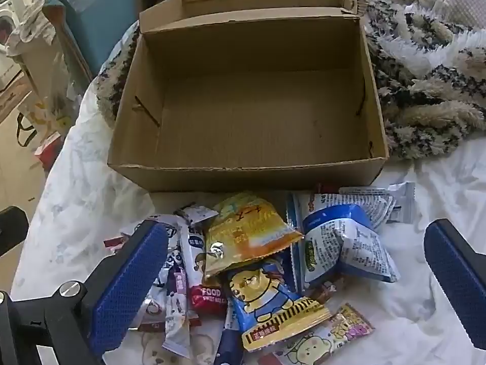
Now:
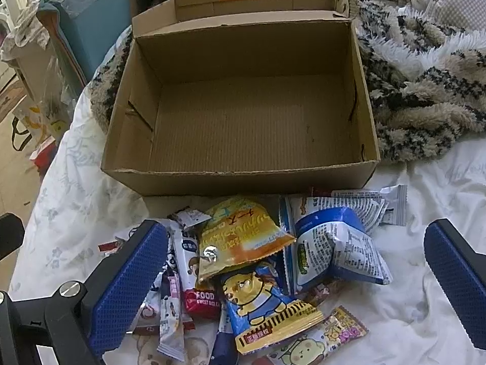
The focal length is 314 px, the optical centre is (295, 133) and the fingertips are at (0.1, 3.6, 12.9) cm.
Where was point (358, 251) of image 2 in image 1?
[366, 248]
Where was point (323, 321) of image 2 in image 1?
[330, 318]
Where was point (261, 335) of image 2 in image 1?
[268, 332]
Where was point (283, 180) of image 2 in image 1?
[290, 176]
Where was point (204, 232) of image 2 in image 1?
[211, 227]
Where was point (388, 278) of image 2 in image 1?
[396, 276]
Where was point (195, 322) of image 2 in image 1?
[201, 318]
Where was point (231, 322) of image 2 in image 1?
[237, 319]
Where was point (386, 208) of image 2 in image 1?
[393, 206]
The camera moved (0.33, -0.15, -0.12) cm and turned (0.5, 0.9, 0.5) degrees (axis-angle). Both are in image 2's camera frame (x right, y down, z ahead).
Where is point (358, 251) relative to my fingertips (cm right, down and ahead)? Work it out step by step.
Match in image 1: (366, 248)
Lens distortion: small
Without the rotation = (366, 248) rotated by (-0.5, -0.9, -0.5) degrees = (362, 250)
Disparity in x = 362 - 358 = 4 px, too small to triangulate
Depth by eye: about 24.4 cm
Right of the camera: about 5.2 cm
Down from the camera: about 9.8 cm
From the fingertips = (right, down, depth) - fingertips = (5.2, 9.8, 24.4) - (0.1, 3.6, 12.9) = (5.1, 6.2, 11.5) cm
Would the fingertips close on that exact spot? no
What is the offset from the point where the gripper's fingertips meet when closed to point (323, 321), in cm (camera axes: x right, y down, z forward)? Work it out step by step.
Match in image 1: (330, 318)
Lens distortion: too large to triangulate
Depth by eye: about 23.3 cm
Right of the camera: about 2.4 cm
Down from the camera: about 16.0 cm
From the fingertips = (right, down, depth) - fingertips = (2.4, 16.0, 23.3) - (0.1, 3.6, 12.9) = (2.3, 12.4, 10.4) cm
Would the fingertips close on that exact spot? no
